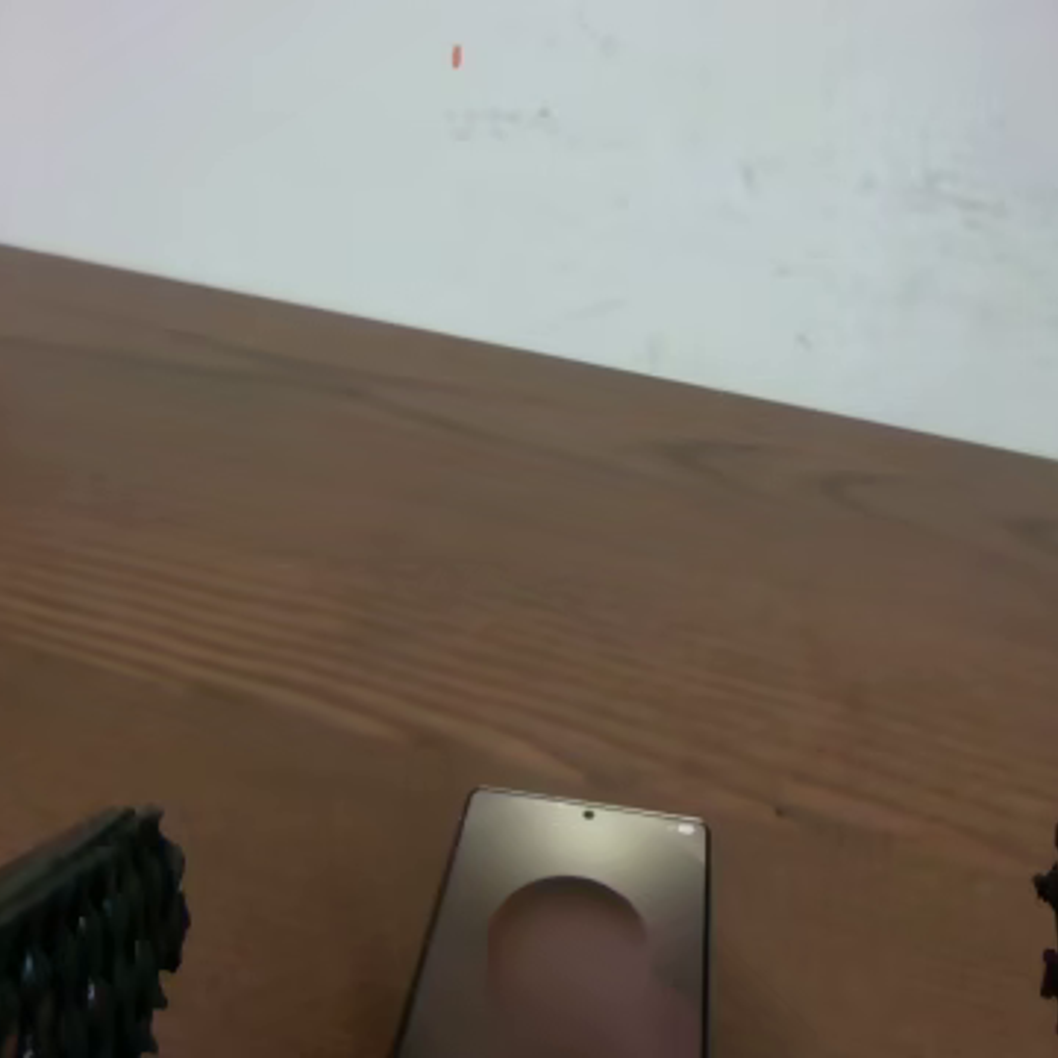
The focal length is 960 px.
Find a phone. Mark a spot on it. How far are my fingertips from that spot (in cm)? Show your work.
Where the fingertips would meet: at (626, 868), depth ~ 9.5 cm
Phone: at (559, 974), depth ~ 25.9 cm
Ahead = object depth - fingertip depth = 25.9 - 9.5 = 16.4 cm
Right of the fingertips ~ -2.0 cm
Down from the fingertips ~ 8.7 cm
Straight-line distance = sqrt(ahead**2 + right**2 + down**2) = sqrt(16.4**2 + (-2.0)**2 + 8.7**2) = 18.7 cm
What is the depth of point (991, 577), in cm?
47.1
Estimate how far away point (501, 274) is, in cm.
57.3
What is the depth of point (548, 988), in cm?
25.5
